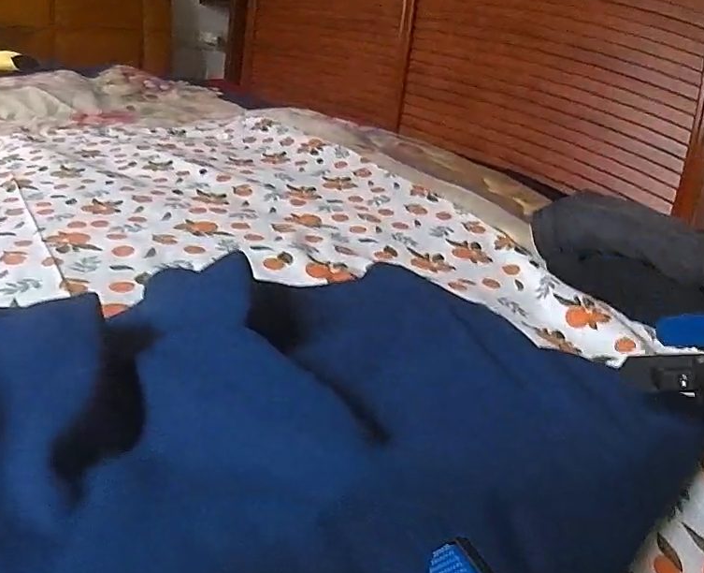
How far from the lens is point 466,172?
35.77 inches

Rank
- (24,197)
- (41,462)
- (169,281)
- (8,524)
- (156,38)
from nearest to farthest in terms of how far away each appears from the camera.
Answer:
(8,524) → (41,462) → (169,281) → (24,197) → (156,38)

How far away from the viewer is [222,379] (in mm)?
271

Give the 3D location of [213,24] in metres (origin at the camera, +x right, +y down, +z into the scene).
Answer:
(-0.476, -1.048, 2.070)

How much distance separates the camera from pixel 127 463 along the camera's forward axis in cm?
22.3

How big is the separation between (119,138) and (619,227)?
835mm

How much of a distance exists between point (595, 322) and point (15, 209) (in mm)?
623

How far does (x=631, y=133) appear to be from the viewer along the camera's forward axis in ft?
2.914

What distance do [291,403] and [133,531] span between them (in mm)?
93

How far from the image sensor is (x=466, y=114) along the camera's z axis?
114.3 centimetres

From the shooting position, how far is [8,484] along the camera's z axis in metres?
0.199

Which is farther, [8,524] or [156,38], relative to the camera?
[156,38]

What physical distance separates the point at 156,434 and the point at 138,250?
30.2 centimetres

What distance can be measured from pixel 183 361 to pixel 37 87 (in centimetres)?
137.0

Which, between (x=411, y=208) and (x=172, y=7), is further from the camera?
(x=172, y=7)

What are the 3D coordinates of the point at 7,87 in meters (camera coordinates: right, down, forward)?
(-0.862, -0.571, 1.267)

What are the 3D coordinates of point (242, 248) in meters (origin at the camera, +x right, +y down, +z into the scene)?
(-0.104, -0.037, 0.547)

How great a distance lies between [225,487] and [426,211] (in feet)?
1.895

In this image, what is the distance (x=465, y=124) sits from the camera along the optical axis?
1151mm

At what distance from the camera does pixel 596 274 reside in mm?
569

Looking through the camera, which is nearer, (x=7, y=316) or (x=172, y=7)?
(x=7, y=316)

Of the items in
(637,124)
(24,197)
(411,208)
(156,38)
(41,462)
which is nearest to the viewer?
(41,462)

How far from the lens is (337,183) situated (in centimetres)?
82.8
